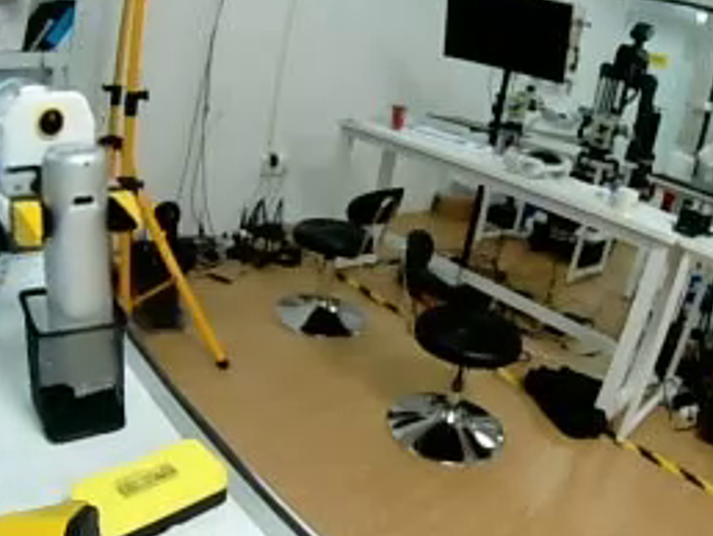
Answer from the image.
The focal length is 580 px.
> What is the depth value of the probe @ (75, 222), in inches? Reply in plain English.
The depth of the probe @ (75, 222) is 14.7 inches.
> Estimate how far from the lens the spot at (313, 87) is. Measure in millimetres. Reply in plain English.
The distance from the camera to the spot at (313, 87) is 3069 millimetres.
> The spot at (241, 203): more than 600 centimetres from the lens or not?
No
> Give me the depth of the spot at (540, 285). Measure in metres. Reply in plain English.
The spot at (540, 285) lies at roughly 3.060 metres from the camera.
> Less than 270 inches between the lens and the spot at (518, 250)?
Yes
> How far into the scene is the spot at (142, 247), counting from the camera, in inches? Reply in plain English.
The spot at (142, 247) appears at a camera distance of 86.2 inches.
